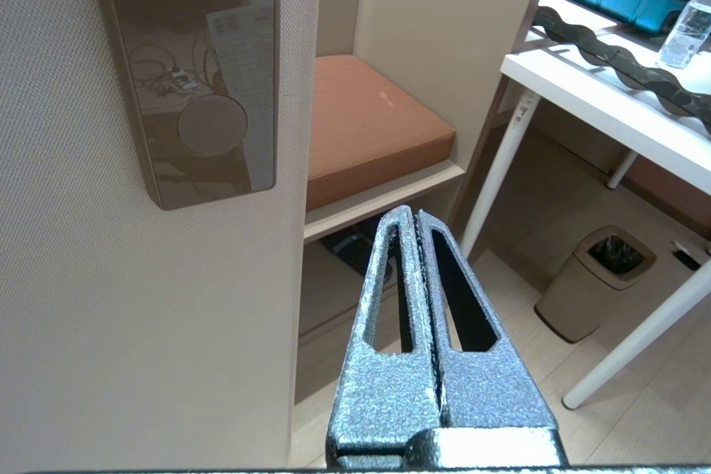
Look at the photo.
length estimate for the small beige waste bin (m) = 0.35
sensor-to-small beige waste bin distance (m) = 1.22
